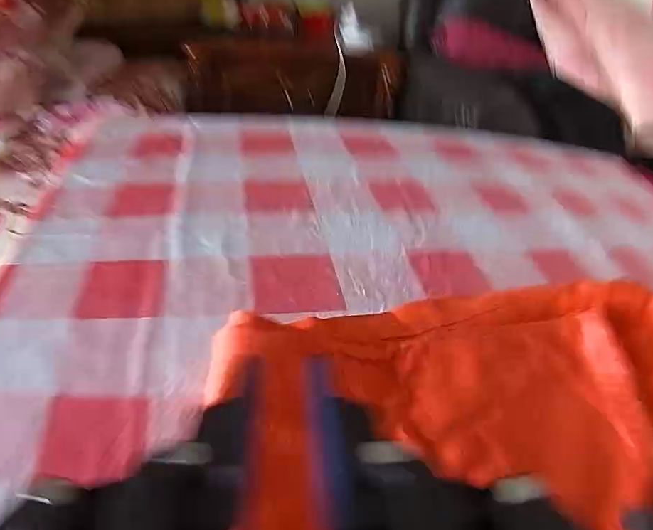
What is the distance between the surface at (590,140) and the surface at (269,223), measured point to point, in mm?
Roughly 785 mm
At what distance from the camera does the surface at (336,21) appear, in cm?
Roughly 116.6 cm
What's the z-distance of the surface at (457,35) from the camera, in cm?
Roughly 99.2 cm
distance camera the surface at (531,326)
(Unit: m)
Roughly 0.243 m
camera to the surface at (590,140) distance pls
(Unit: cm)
Roughly 77.7 cm
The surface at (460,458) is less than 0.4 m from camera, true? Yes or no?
Yes
